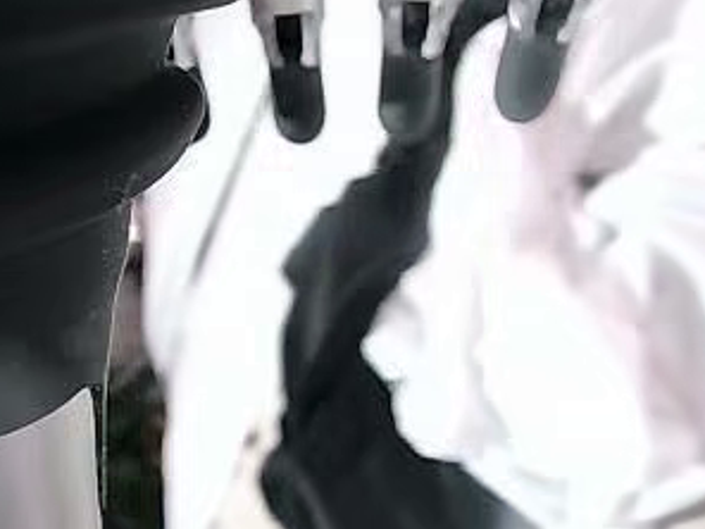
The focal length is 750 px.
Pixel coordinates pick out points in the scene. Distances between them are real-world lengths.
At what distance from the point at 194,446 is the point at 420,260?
1.772 feet

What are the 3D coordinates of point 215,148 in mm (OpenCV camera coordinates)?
(-183, -155, 1010)

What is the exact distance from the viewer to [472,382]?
13.11 inches

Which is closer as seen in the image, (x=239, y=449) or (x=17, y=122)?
(x=17, y=122)

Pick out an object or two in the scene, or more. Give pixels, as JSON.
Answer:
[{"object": "white cloth", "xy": [644, 313]}]

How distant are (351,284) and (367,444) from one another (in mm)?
89

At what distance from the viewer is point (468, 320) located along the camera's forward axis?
33.9 cm

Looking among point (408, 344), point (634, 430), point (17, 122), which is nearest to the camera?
point (17, 122)

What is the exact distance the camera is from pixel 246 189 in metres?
0.869

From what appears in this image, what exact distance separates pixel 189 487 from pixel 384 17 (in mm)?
793

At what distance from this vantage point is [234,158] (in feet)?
3.081

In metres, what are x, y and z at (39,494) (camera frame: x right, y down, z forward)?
(-0.032, 0.023, 0.073)

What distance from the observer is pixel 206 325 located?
90.8 centimetres

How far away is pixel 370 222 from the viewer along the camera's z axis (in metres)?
0.448

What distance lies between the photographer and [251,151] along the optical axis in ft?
2.873

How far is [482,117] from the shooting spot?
38.7cm

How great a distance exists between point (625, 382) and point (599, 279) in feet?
0.144

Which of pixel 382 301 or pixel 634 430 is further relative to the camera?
pixel 382 301
